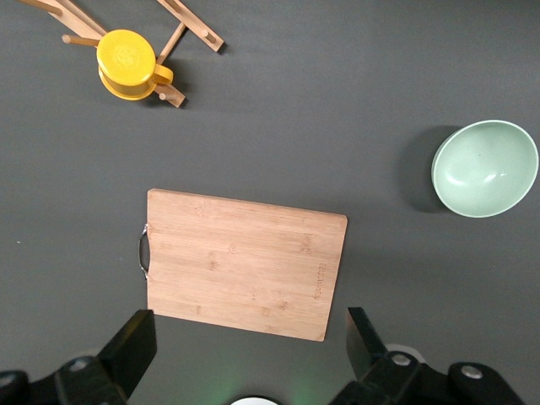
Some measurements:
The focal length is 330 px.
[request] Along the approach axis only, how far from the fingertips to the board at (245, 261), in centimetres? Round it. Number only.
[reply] 39
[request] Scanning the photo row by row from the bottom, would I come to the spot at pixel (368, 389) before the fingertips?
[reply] yes
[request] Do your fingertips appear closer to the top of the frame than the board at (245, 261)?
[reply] no
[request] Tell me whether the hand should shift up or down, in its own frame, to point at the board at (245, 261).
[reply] down
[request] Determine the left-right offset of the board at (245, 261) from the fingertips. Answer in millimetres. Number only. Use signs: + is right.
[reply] -37
